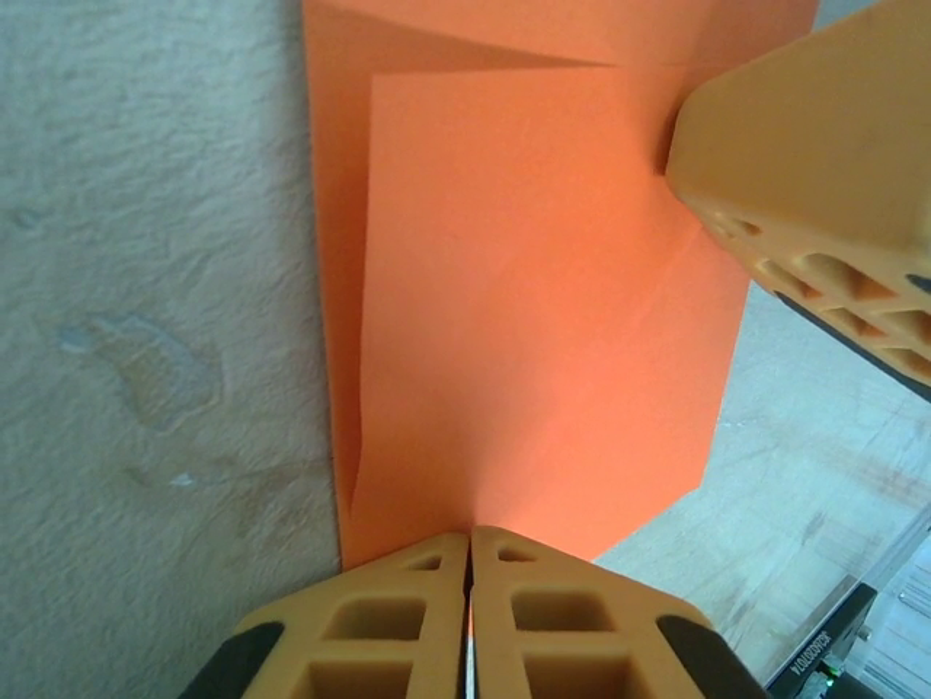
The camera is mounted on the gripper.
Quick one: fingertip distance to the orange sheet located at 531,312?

42 mm

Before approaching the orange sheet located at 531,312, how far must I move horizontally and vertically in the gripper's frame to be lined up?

right by 9 mm, then up by 40 mm

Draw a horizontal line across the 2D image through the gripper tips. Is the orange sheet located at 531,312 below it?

no

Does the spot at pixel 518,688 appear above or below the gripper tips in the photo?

below

